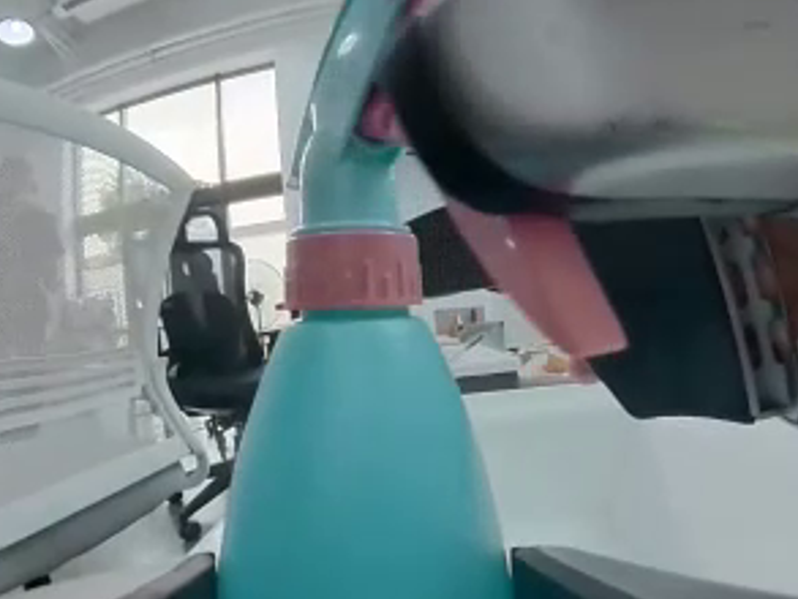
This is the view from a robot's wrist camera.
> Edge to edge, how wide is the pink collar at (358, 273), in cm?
1.9 cm.
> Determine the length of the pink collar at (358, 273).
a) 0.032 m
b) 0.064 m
a
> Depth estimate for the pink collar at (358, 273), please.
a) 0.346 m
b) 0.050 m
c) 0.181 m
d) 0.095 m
d
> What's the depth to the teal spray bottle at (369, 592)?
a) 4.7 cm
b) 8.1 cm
b
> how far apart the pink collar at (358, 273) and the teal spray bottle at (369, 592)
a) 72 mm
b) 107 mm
a
